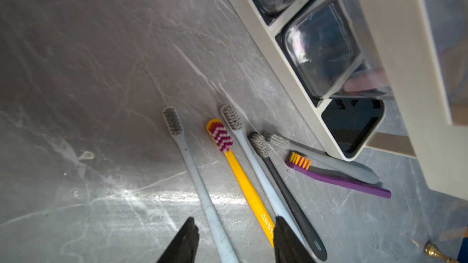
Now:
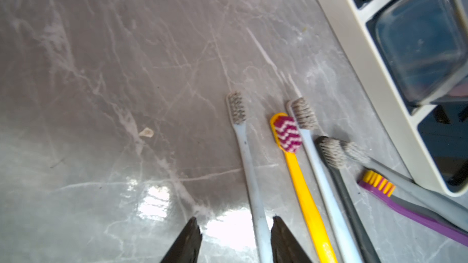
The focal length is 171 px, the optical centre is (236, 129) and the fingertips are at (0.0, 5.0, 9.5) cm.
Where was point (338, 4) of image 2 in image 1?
[252, 19]
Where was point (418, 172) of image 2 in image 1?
[327, 146]
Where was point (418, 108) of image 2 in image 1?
[321, 101]
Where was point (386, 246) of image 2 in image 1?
[311, 204]
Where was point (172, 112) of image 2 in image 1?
[110, 132]
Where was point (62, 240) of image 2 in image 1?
out of view
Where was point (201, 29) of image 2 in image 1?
[127, 50]
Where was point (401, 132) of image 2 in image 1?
[312, 119]
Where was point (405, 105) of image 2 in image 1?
[311, 100]
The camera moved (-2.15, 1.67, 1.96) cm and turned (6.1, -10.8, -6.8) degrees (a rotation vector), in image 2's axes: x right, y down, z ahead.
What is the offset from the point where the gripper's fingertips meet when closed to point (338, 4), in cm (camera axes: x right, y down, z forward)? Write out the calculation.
Same point in image 1: (252, 19)
Lens distortion: small
With the camera's turn undone = (252, 19) rotated by (-6.1, 10.8, 6.8) degrees = (295, 44)
Disparity in x = 295 - 338 = -43 px
Pixels from centre = 295 - 236 = 59 px
Depth = (focal length * move right - pixels from centre * move ahead) / disparity = (171 * (-2.15) - 59 * 1.96) / (-43) = (-367.65 - 115.64) / (-43) = -483.29 / (-43) = 11.2 cm
Right of the camera ≈ 6.6 cm
Down from the camera ≈ -7.6 cm
From the fingertips = (right, down, depth) - fingertips = (6.6, -7.6, 11.2) - (0.0, 5.0, 9.5) = (6.6, -12.6, 1.7) cm
Between the fingers? no
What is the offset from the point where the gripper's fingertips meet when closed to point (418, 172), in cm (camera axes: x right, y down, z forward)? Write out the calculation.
Same point in image 1: (327, 146)
Lens distortion: small
With the camera's turn undone = (327, 146) rotated by (-6.1, 10.8, 6.8) degrees = (372, 183)
Disparity in x = 372 - 418 = -46 px
Pixels from centre = 372 - 236 = 136 px
Depth = (focal length * move right - pixels from centre * move ahead) / disparity = (171 * (-2.15) - 136 * 1.96) / (-46) = (-367.65 - 266.56) / (-46) = -634.21 / (-46) = 13.8 cm
Right of the camera ≈ 14.7 cm
Down from the camera ≈ 3.2 cm
From the fingertips = (right, down, depth) - fingertips = (14.7, 3.2, 13.8) - (0.0, 5.0, 9.5) = (14.7, -1.8, 4.3) cm
Between the fingers? no
